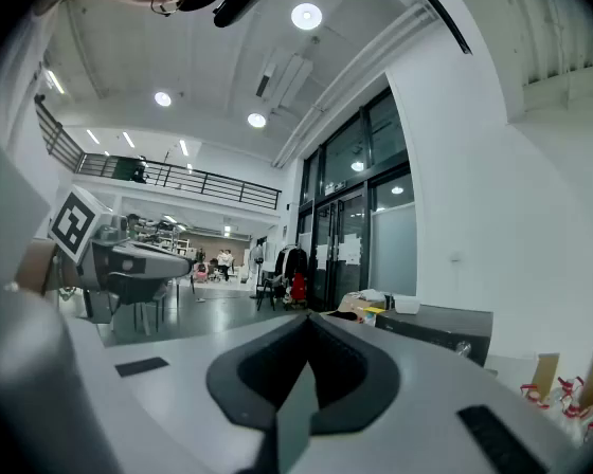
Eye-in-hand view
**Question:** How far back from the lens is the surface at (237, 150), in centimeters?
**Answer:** 514.1 cm.

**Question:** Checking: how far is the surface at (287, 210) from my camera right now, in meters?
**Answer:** 5.050 m.

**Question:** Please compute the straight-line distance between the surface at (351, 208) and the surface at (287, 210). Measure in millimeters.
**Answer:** 2558 mm.

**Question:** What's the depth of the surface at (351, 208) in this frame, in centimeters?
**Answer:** 288.4 cm.

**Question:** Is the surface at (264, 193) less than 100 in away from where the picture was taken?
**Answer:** No.

